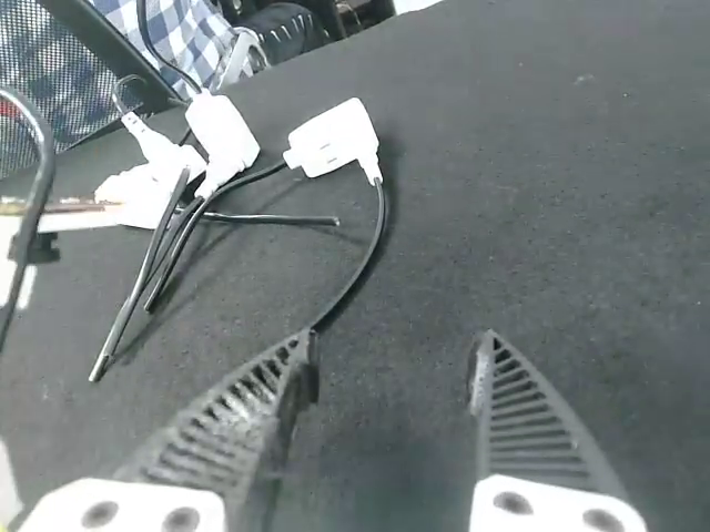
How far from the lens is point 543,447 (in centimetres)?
9.0

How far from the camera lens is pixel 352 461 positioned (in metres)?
0.199

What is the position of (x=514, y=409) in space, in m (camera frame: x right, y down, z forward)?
(0.032, 0.029, 0.099)

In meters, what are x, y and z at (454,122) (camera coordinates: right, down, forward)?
(0.060, -0.079, 0.289)

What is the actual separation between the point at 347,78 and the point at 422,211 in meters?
0.146

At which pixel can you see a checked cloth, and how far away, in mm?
[190, 33], 677 mm

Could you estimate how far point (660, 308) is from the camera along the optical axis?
0.190m

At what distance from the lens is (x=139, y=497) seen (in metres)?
0.077

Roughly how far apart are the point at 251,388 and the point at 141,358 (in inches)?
7.53

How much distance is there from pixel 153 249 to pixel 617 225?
24.0 centimetres

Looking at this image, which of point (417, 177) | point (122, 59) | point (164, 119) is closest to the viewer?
point (417, 177)

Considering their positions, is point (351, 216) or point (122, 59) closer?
point (351, 216)

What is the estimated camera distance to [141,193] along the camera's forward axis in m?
0.325

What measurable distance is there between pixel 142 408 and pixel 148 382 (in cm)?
1.4

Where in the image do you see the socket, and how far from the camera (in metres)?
(331, 137), 0.285 metres

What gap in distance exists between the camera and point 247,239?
295mm

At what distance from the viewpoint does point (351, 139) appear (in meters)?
0.283

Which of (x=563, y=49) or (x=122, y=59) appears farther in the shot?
(x=122, y=59)

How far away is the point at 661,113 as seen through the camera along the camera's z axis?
0.784 ft
